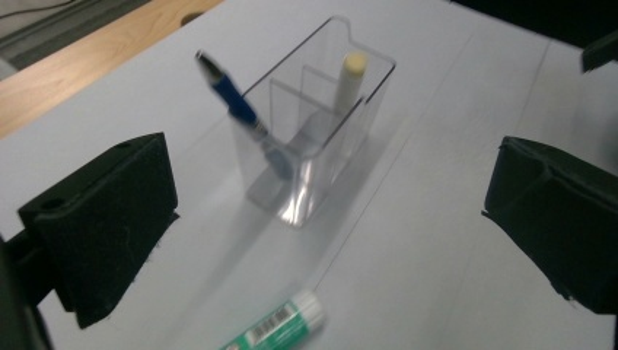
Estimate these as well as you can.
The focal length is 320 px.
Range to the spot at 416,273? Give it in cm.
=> 24.6 cm
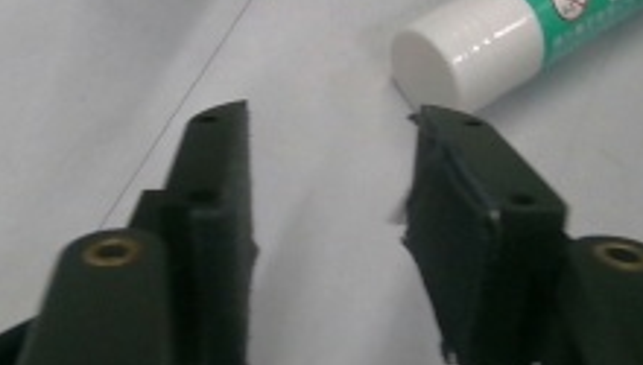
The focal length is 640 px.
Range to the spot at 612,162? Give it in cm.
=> 16.7 cm
